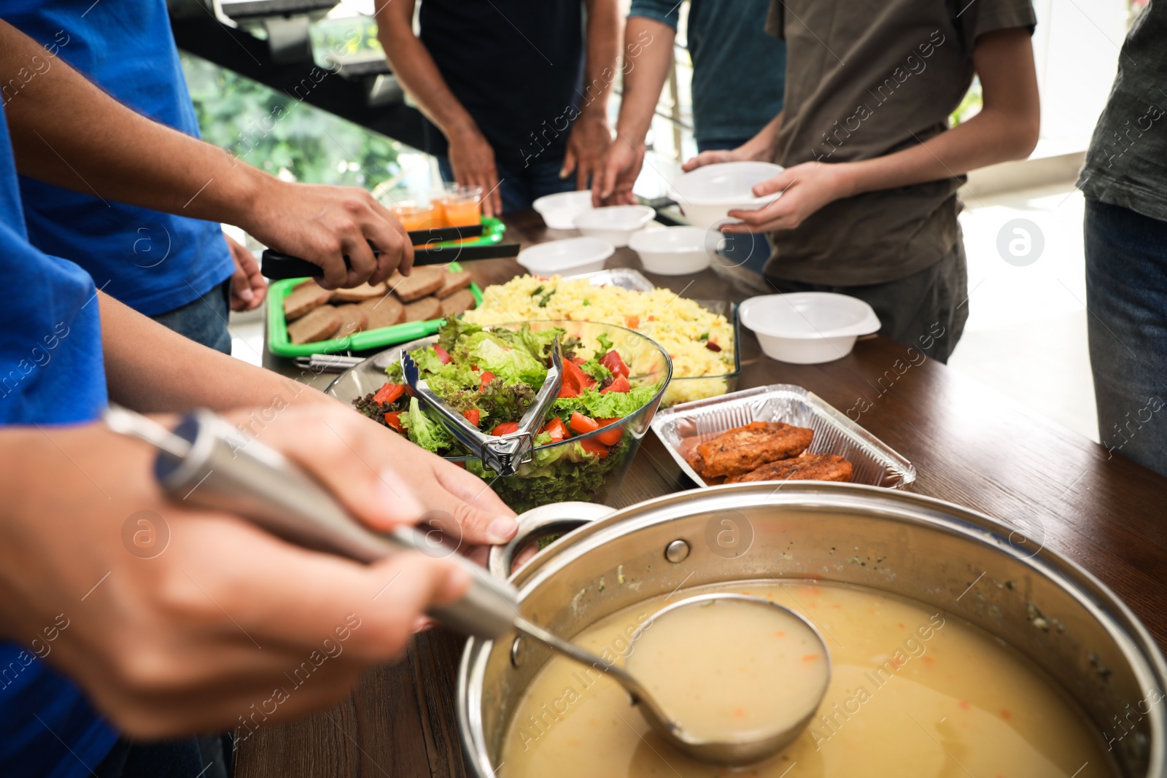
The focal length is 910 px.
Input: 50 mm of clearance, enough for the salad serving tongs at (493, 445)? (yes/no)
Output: no
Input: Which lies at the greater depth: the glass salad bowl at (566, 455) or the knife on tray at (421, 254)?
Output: knife on tray
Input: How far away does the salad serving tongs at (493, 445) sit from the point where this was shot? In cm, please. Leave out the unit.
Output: 62.4
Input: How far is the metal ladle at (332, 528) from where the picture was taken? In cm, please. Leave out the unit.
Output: 31.1
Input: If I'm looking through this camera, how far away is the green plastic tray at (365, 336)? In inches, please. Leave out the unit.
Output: 41.8
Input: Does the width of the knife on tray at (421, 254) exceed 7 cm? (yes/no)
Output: no
